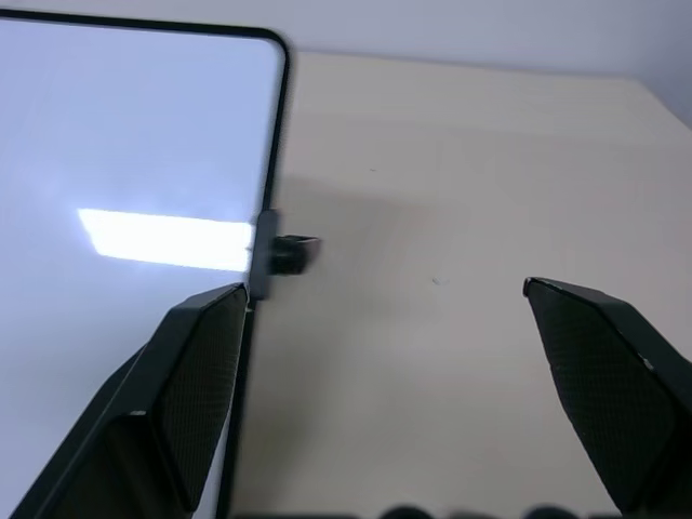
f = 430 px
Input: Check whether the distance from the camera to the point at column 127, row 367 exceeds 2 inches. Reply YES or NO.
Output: YES
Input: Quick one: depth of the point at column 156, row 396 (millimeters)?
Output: 61 millimeters
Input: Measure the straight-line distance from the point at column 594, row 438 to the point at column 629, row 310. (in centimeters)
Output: 2.4 centimeters
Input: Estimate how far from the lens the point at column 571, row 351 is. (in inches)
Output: 3.4 inches
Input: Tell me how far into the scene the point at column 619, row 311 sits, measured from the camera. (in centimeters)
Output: 7.6 centimeters
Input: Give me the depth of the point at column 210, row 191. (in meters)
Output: 0.182 meters
